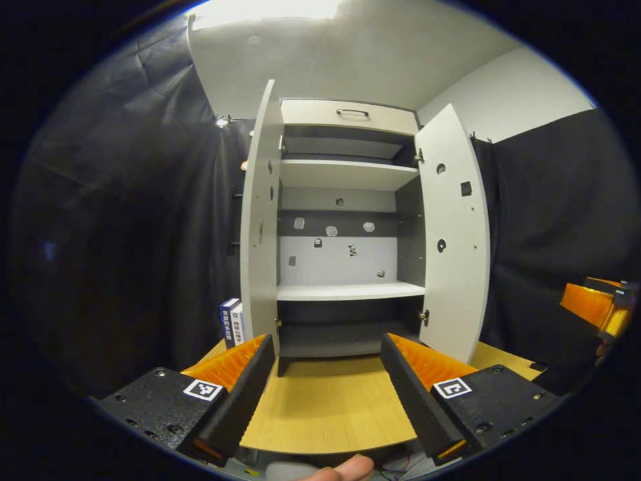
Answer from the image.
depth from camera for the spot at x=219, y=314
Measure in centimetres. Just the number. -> 95.5
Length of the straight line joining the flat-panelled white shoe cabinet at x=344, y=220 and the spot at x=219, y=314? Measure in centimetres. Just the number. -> 81.8
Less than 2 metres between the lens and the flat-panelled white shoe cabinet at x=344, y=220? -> Yes.
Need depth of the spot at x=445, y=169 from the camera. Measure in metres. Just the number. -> 0.458
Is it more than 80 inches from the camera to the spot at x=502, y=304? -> No.
